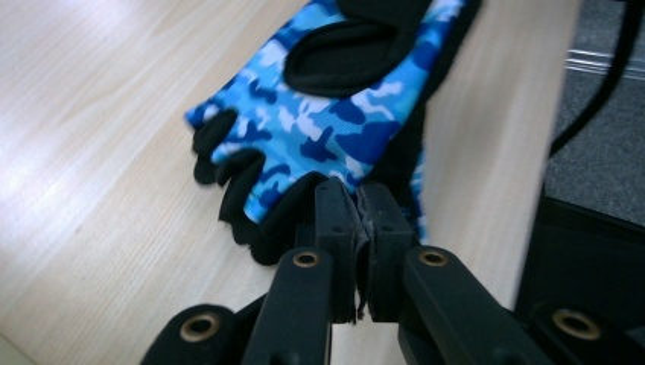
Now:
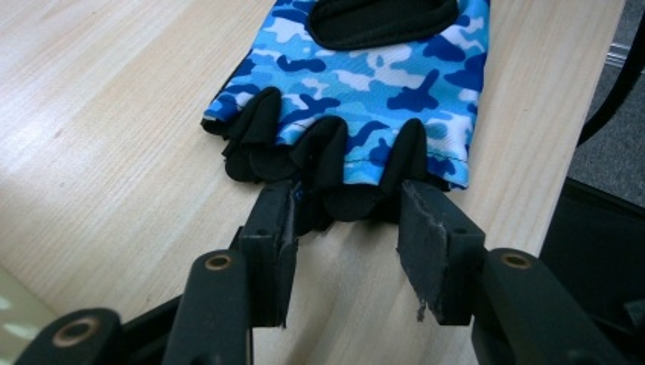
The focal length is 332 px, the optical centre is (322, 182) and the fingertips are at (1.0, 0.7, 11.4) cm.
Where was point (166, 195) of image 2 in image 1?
[175, 280]
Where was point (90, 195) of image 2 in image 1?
[108, 287]
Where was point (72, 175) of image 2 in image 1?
[91, 269]
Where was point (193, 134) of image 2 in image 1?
[195, 223]
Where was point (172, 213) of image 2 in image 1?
[181, 299]
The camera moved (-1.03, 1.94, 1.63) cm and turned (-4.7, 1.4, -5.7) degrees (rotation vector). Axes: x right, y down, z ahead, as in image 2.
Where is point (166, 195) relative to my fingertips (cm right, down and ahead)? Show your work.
Match in image 1: (175, 280)
Lens distortion: small
With the camera's turn undone = (175, 280) rotated by (4.7, -1.4, 5.7) degrees = (160, 237)
Disparity in y = 237 - 195 = 42 px
Pixels from centre = 237 - 182 = 55 px
Depth = (focal length × move down - pixels from centre × move ahead) / disparity = (332 × 1.94 - 55 × 1.63) / 42 = (644.08 - 89.65) / 42 = 554.43 / 42 = 13.2 cm
Right of the camera = (x - centre x) × depth / focal length = (166 - 322) × 13.2 / 332 = -6.2 cm
Down from the camera = (y - centre y) × depth / focal length = (195 - 182) × 13.2 / 332 = 0.5 cm
From the fingertips = (right, down, depth) - fingertips = (-6.2, 0.5, 13.2) - (1.0, 0.7, 11.4) = (-7.2, -0.2, 1.8) cm
Between the fingers? no
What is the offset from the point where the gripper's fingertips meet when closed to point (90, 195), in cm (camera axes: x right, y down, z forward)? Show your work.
Match in image 1: (108, 287)
Lens distortion: small
With the camera's turn undone = (108, 287) rotated by (4.7, -1.4, 5.7) degrees = (93, 237)
Disparity in y = 237 - 195 = 42 px
Pixels from centre = 237 - 182 = 55 px
Depth = (focal length × move down - pixels from centre × move ahead) / disparity = (332 × 1.94 - 55 × 1.63) / 42 = (644.08 - 89.65) / 42 = 554.43 / 42 = 13.2 cm
Right of the camera ≈ -9.4 cm
Down from the camera ≈ 0.5 cm
From the fingertips = (right, down, depth) - fingertips = (-9.4, 0.5, 13.2) - (1.0, 0.7, 11.4) = (-10.4, -0.2, 1.8) cm
Between the fingers? no
